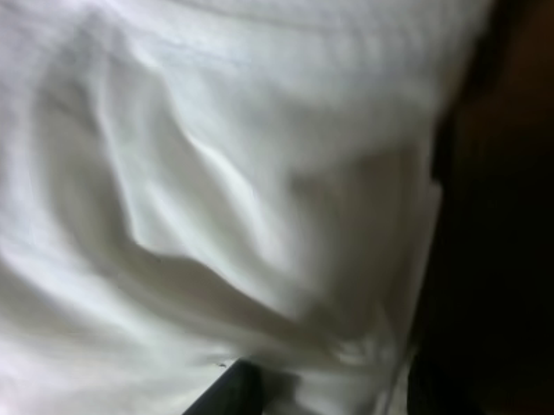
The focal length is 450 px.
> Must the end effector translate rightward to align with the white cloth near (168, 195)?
No.
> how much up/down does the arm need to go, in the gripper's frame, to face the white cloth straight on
3.7 cm up.
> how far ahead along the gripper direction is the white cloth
1.7 cm.
